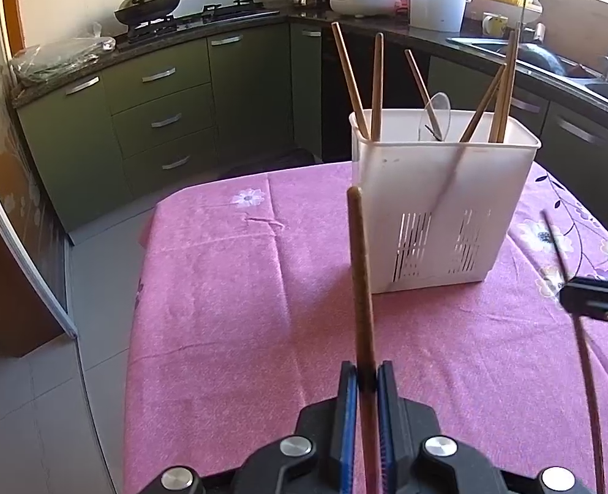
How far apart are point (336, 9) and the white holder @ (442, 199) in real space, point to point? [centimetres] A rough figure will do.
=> 143 centimeters
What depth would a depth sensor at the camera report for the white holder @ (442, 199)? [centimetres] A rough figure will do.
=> 27 centimeters
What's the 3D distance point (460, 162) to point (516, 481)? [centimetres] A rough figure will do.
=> 23 centimeters
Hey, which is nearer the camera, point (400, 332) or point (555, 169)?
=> Point (400, 332)
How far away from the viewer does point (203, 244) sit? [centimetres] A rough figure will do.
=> 42 centimeters
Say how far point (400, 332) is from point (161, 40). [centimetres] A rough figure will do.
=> 156 centimeters
